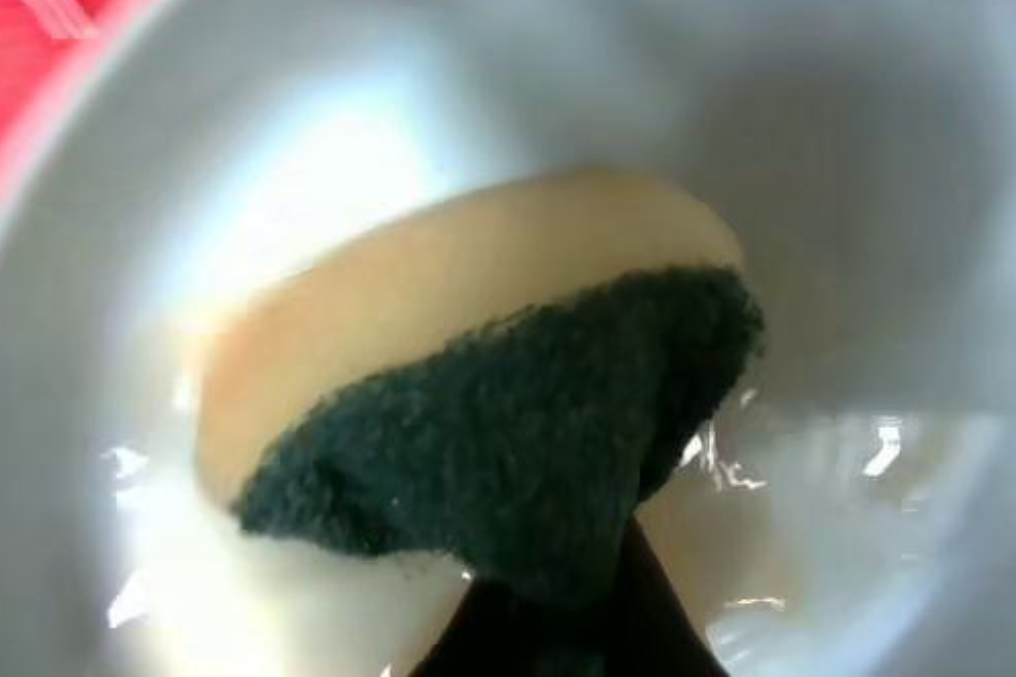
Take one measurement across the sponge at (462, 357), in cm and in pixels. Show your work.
Physical size ≈ 6.7 cm
Endpoints: (254, 307), (705, 417)
Apparent size = √((705 − 254)² + (417 − 307)²) = 464 px
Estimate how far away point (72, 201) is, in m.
0.067
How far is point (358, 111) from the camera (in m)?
0.074
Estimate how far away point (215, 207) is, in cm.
7.4
